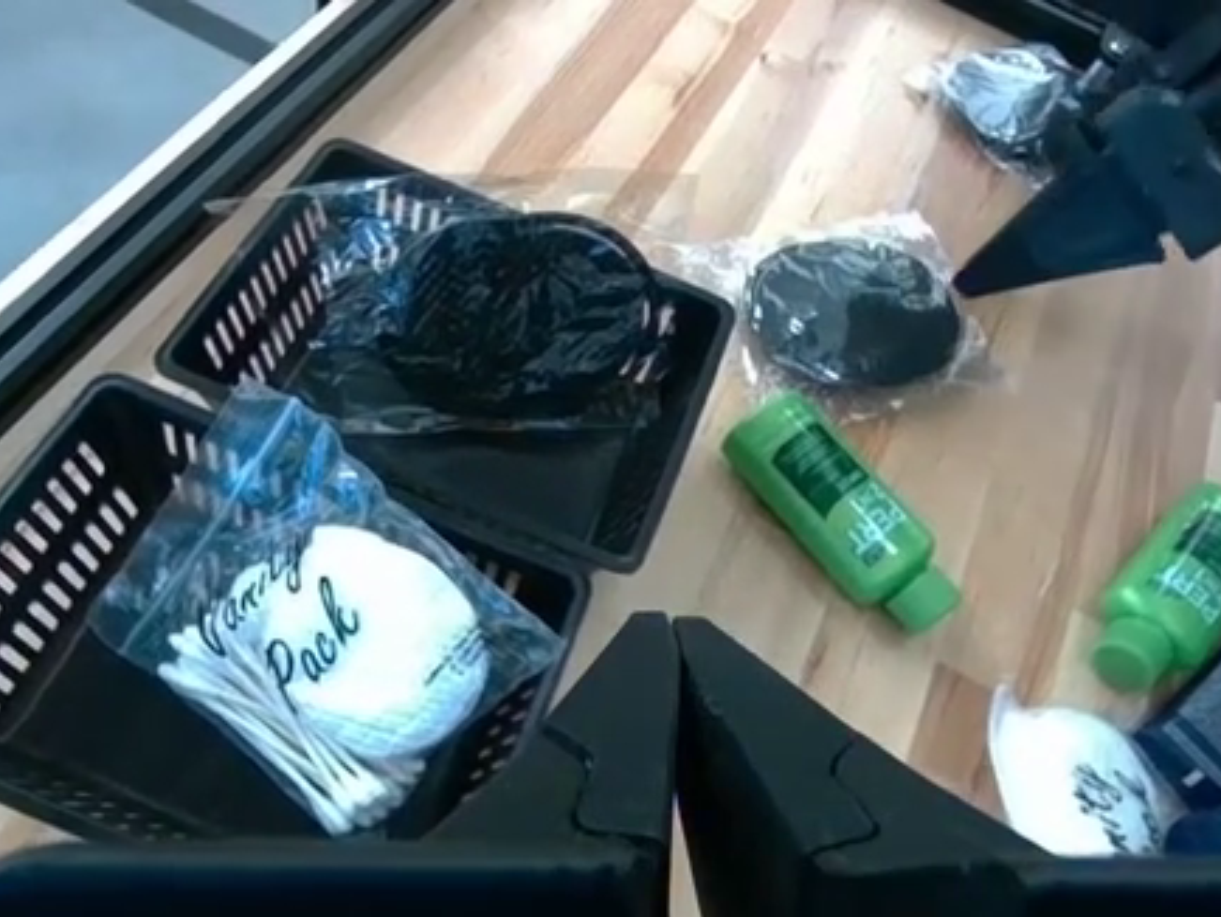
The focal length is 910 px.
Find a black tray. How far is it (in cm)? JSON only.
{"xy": [566, 490], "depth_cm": 32.8}
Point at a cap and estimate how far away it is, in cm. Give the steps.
Location: (1135, 651)
Opposite edges: (1115, 688), (1152, 621)
Apparent span = √((1152 − 1115)² + (688 − 621)²) = 77 px
Physical span ≈ 2.7 cm
Depth = focal length × physical span / apparent span = 910 × 2.7 / 77 = 31.9 cm
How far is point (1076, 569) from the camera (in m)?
0.358
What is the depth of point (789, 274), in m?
0.393
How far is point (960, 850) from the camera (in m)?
0.056
